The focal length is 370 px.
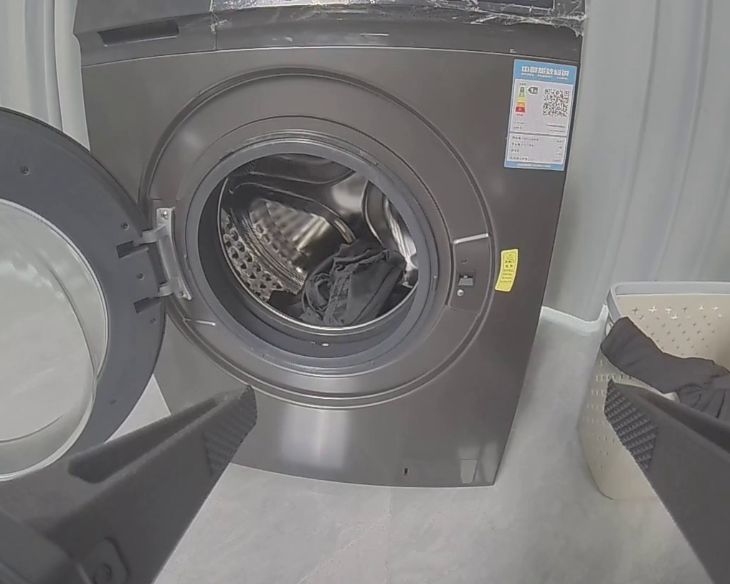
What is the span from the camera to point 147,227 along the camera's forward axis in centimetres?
44.9

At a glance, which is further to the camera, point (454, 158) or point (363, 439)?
point (363, 439)

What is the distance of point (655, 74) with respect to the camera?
68.9cm

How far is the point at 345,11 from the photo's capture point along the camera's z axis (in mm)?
286

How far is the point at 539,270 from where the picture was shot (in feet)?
1.336

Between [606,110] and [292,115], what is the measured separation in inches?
33.63

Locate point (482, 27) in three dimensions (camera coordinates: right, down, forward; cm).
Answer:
(10.6, -24.3, 27.6)

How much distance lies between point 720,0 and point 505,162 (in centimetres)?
105.4

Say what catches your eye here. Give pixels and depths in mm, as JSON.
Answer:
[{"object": "cream laundry basket", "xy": [688, 328], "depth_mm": 621}, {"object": "dark grey garment", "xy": [660, 365], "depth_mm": 415}, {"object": "grey washing machine", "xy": [338, 200], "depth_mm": 724}]

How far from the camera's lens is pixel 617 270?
1.000 m

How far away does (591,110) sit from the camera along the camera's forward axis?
782 mm

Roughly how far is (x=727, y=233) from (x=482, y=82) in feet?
4.012

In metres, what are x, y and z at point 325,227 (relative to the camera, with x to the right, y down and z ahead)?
(-0.082, -0.131, 0.763)

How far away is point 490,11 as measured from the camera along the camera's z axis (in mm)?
260

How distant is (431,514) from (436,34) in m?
0.741

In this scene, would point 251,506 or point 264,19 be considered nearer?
point 264,19

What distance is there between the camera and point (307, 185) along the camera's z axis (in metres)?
0.718

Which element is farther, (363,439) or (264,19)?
(363,439)
